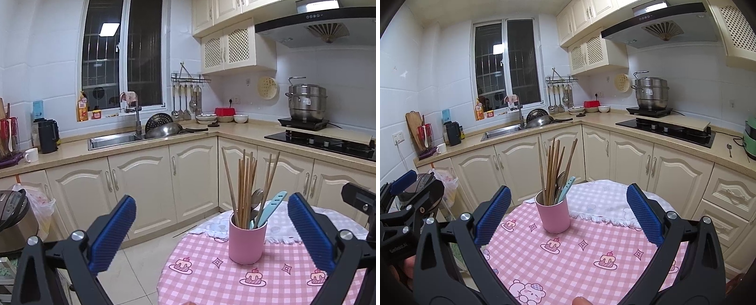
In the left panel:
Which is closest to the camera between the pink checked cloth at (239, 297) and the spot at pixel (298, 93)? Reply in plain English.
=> The pink checked cloth at (239, 297) is closest.
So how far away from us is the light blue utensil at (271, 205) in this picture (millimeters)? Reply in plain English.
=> Estimated at 342 millimetres.
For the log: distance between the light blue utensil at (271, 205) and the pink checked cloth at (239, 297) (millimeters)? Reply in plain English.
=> Best guess: 204 millimetres.
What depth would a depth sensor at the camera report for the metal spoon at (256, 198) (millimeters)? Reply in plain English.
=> 384 millimetres.
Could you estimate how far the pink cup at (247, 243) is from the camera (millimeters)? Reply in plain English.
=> 333 millimetres, roughly.
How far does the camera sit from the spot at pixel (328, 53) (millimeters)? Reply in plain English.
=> I'd estimate 975 millimetres.
